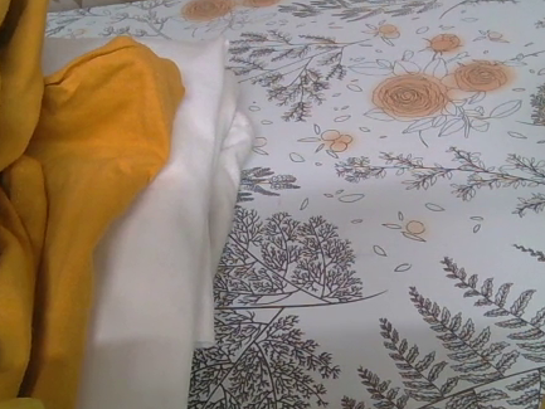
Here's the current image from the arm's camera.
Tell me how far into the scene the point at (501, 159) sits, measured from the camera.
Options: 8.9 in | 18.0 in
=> 8.9 in
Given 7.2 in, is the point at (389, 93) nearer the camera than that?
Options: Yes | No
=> No
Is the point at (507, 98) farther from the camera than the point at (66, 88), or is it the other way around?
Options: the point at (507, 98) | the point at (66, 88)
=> the point at (507, 98)
